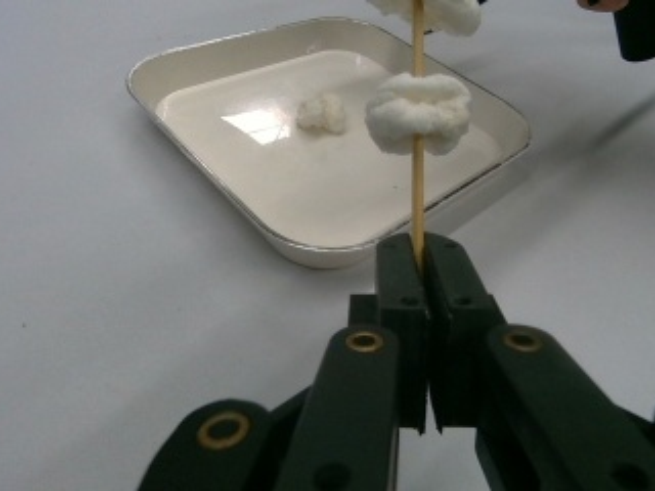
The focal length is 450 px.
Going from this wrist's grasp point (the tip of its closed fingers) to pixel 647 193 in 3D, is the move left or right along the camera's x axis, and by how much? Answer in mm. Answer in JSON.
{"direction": "right", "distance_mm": 145}

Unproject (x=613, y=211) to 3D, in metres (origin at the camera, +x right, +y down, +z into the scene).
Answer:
(0.138, -0.016, 0.201)

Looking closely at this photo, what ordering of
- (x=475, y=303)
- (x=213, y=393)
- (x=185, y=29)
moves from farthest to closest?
(x=185, y=29) → (x=213, y=393) → (x=475, y=303)

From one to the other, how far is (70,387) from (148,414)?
0.024 m

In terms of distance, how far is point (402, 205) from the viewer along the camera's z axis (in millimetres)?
189

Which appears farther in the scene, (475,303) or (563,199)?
(563,199)

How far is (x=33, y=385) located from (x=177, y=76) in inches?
6.12

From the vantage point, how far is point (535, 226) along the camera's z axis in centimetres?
19.0

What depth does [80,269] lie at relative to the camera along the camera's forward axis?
0.158m

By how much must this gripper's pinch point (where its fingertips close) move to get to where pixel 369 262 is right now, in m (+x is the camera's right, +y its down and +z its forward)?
(-0.004, -0.001, 0.057)

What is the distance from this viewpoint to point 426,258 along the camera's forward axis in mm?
93

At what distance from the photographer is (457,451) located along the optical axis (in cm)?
12.5

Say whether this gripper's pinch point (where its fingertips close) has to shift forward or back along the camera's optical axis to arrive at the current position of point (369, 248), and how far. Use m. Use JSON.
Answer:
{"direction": "forward", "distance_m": 0.043}

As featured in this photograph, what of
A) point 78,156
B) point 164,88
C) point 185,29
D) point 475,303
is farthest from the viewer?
point 185,29

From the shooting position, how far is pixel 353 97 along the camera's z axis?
0.243 metres

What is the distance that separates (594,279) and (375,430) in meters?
0.161

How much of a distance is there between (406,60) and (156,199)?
0.529 feet

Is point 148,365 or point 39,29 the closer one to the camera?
point 148,365

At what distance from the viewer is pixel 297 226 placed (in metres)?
0.177

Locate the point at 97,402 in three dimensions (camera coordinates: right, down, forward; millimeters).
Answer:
(-63, 43, 129)

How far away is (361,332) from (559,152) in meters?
0.213

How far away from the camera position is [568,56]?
12.45 inches

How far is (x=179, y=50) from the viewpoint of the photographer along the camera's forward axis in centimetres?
22.3

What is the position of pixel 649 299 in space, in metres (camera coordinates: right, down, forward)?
(0.130, 0.022, 0.167)

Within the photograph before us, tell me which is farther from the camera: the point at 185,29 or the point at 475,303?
the point at 185,29

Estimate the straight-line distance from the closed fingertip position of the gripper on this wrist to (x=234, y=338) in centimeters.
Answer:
6.3

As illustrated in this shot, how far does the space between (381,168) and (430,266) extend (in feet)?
0.398
